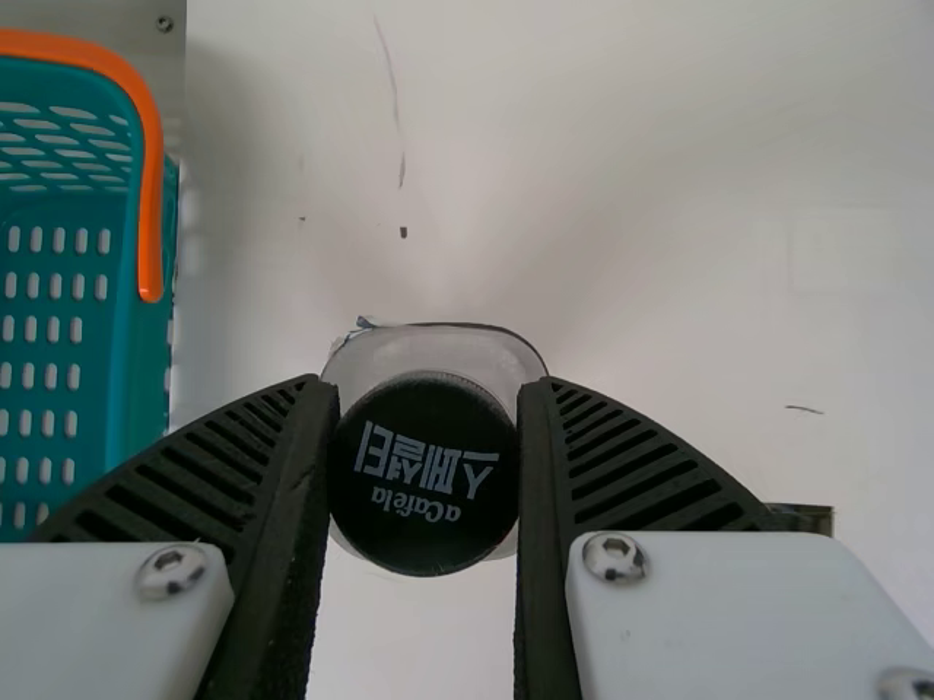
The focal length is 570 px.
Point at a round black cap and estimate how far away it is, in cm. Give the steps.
Location: (423, 452)
Edges: (422, 372), (422, 575)
Apparent size = 575 - 372 = 203 px
Real size ~ 3.9 cm
Depth = focal length * real size / apparent size = 570 * 3.9 / 203 = 11.0 cm
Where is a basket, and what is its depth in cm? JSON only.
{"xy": [69, 419], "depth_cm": 35.4}
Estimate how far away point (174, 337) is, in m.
0.32
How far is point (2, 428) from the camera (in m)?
0.35
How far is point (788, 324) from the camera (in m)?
0.34
